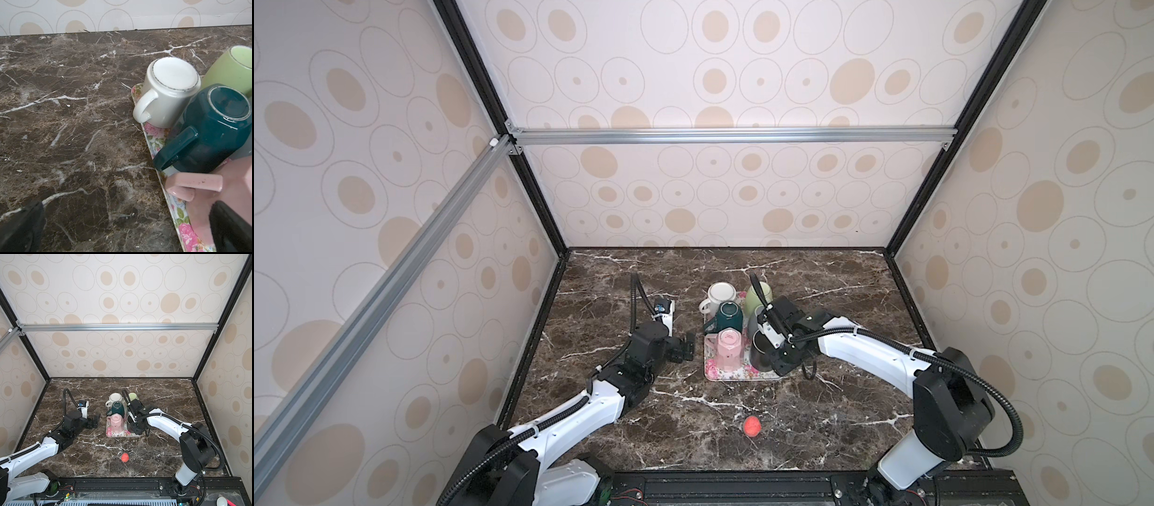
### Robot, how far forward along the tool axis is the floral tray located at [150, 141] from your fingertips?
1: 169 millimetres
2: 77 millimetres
1

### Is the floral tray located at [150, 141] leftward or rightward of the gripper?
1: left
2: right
2

